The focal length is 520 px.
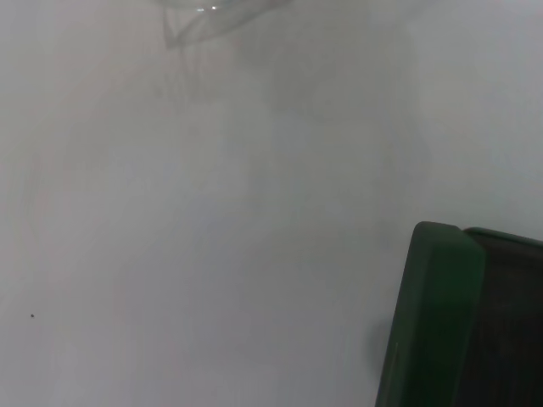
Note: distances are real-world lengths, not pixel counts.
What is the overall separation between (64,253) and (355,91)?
0.721 feet

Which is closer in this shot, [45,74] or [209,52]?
[209,52]

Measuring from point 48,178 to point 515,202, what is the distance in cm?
28.5

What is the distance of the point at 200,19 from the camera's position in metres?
0.295

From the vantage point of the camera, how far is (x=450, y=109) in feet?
0.776

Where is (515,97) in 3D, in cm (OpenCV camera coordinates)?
(10.8, -4.7, 22.5)

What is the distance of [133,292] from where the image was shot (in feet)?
1.061

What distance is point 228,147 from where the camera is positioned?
289 mm

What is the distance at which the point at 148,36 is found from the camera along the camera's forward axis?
0.311 meters

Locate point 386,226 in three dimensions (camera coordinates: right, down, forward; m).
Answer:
(0.059, 0.010, 0.252)

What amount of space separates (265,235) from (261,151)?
0.151ft

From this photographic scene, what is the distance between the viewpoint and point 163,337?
31.4cm

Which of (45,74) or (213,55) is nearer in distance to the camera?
(213,55)

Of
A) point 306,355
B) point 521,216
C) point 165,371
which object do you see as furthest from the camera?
point 165,371

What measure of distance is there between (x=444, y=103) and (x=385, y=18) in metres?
0.051

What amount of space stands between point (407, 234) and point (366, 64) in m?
0.085

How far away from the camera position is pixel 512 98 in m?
0.225

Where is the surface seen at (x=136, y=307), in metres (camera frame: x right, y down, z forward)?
(-0.080, 0.063, 0.323)

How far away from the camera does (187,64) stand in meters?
0.300

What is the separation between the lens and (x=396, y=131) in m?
0.248

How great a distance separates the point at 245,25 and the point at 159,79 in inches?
2.49

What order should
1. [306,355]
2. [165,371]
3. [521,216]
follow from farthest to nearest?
1. [165,371]
2. [306,355]
3. [521,216]

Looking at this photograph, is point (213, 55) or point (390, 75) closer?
point (390, 75)
